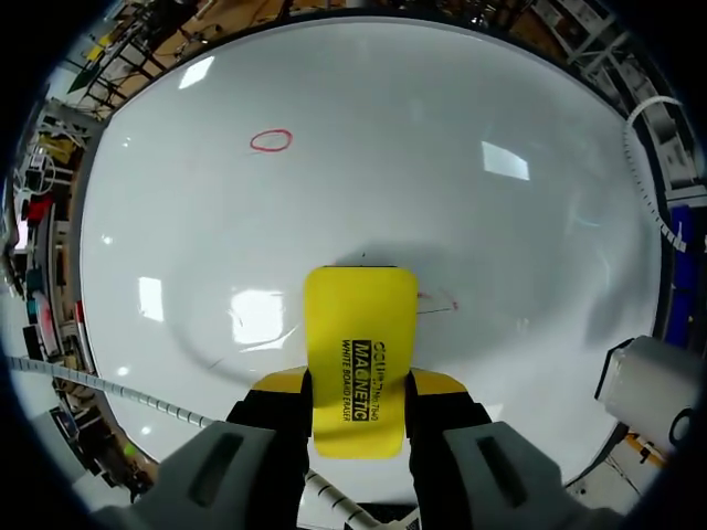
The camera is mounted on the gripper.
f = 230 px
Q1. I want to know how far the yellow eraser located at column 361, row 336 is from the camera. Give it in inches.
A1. Roughly 3.6 in from the viewpoint.

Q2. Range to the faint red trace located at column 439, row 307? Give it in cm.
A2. About 12.9 cm from the camera.

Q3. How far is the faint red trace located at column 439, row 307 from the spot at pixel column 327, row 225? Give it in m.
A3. 0.080 m

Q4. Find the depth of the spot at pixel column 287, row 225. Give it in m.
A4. Its depth is about 0.132 m.

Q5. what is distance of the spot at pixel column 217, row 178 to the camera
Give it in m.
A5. About 0.134 m.

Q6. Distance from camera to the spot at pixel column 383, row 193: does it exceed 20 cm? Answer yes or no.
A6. No.

